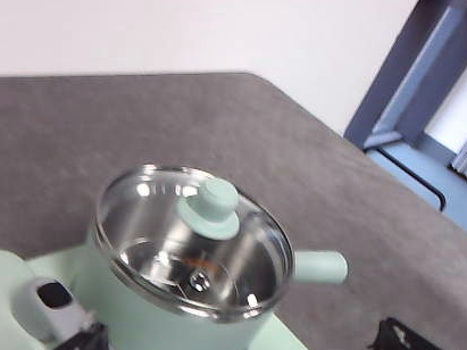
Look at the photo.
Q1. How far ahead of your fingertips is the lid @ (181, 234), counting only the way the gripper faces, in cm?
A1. About 25 centimeters.

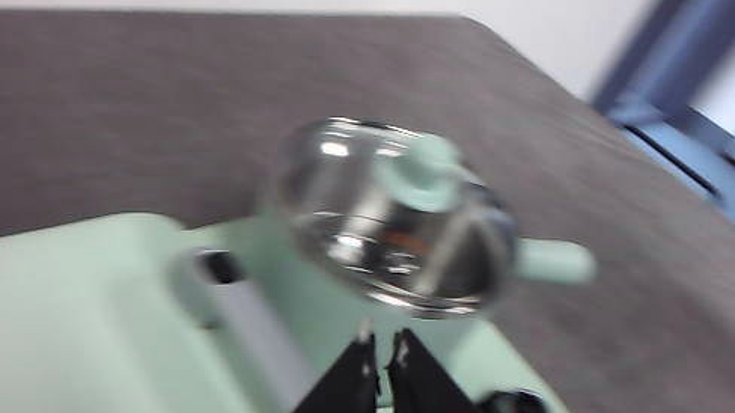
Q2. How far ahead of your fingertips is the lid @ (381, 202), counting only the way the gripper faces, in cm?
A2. About 26 centimeters.

